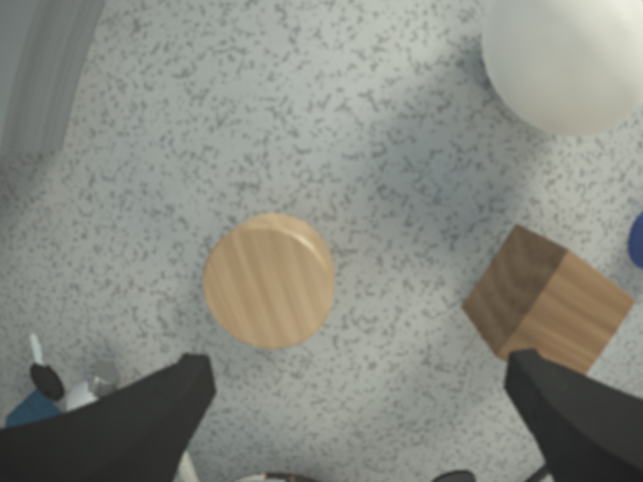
[request] am i right that the ball near (570, 46) is further from camera than the bulb near (95, 386)
[reply] No
[request] How far off is the block near (545, 302) from whoever took this picture? I need it in centimetres.
[reply] 10.3 cm
[request] Please compute the straight-line distance between the block near (545, 302) and the ball near (570, 46). I need it in centimetres.
[reply] 7.5 cm
[request] Distance of the spot at (382, 260) from camera < 20 cm?
[reply] Yes
[request] What's the range from the camera to the cylinder near (270, 281)? I need it in centimetres.
[reply] 12.6 cm
[request] which one is more distant the spot at (335, 335) or the spot at (295, 323)
[reply] The spot at (335, 335)
[request] What's the range from the camera to the spot at (76, 186)? I need it in centimetres.
[reply] 14.5 cm
[request] Figure out the depth difference between the spot at (624, 340) and the closer spot at (596, 144)
I need it in centimetres.
[reply] 2.2 cm
